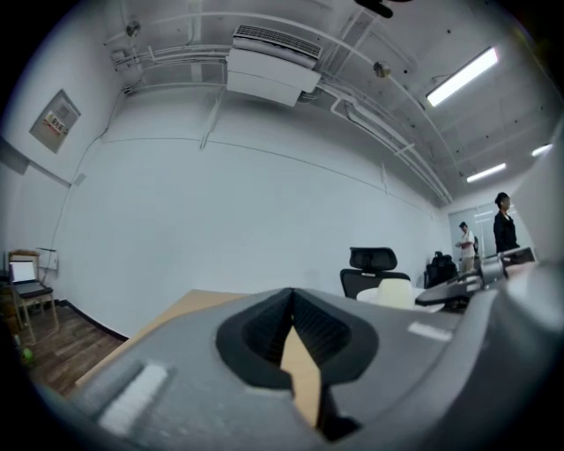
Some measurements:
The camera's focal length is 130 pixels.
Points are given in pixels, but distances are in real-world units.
From the spot at (320, 212) to the spot at (232, 246) it is 95.3 centimeters.
The distance from the camera to the spot at (320, 212) is 142.2 centimeters.
Of the spot at (166, 194) and the spot at (196, 129), the camera is closer to the spot at (166, 194).
The image puts the spot at (232, 246) at a depth of 106.7 centimeters.
Relative to the camera, the spot at (229, 213) sits at a depth of 111.4 centimeters.
